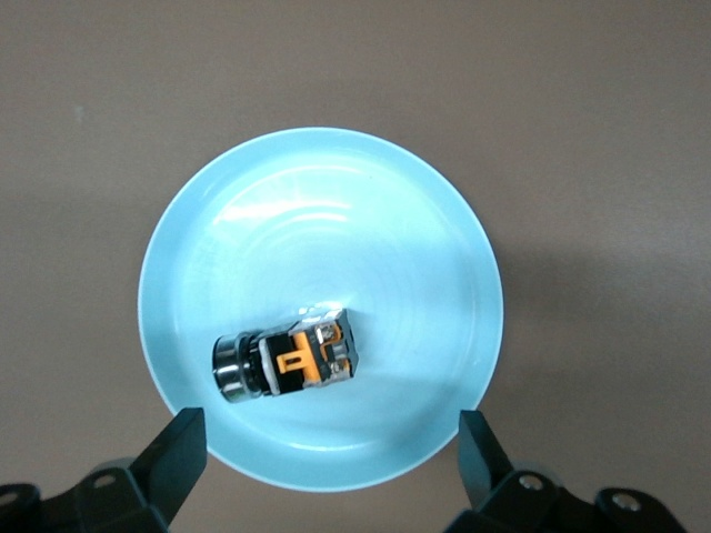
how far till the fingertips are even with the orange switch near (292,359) ~1.7 inches.
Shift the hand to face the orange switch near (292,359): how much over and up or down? Left 0.8 inches, then up 0.6 inches.
